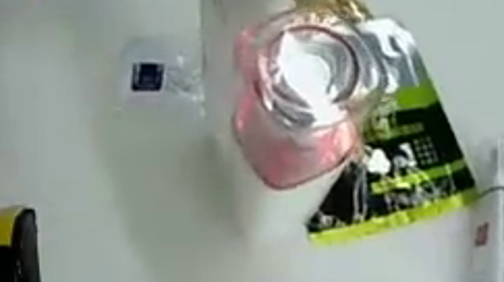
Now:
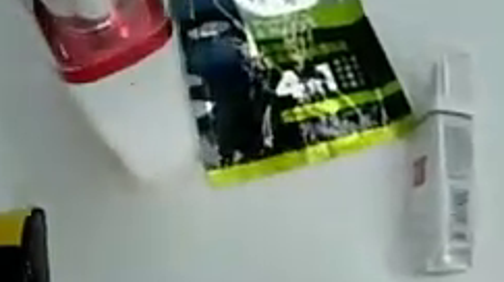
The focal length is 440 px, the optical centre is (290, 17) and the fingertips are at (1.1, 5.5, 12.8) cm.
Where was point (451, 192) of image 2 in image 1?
out of view
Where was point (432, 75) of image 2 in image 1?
[493, 156]
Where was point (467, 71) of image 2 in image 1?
out of view
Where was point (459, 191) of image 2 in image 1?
out of view
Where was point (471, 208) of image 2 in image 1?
out of view
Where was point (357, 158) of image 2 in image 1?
[431, 223]
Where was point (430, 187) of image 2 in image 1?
[490, 248]
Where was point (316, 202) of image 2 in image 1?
[397, 259]
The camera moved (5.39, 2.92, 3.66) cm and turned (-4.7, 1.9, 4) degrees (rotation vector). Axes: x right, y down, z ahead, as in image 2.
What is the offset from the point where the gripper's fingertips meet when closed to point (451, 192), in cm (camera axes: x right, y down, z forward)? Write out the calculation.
Match in image 1: out of view, so can't triangulate
Depth ≈ 19.0 cm
Right of the camera ≈ 7.8 cm
Down from the camera ≈ 8.4 cm
From the fingertips = (right, down, depth) − fingertips = (7.8, 8.4, 19.0) − (1.1, 5.5, 12.8) = (6.7, 2.9, 6.2) cm
If I closed now, would that point be between the fingertips? no
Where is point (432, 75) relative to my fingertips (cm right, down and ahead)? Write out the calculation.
Match in image 1: (493, 156)
Lens distortion: too large to triangulate
Depth ≈ 24.0 cm
Right of the camera ≈ 8.1 cm
Down from the camera ≈ 3.3 cm
From the fingertips = (right, down, depth) − fingertips = (8.1, 3.3, 24.0) − (1.1, 5.5, 12.8) = (7.0, -2.2, 11.2) cm
If I closed now, would that point be between the fingertips? no
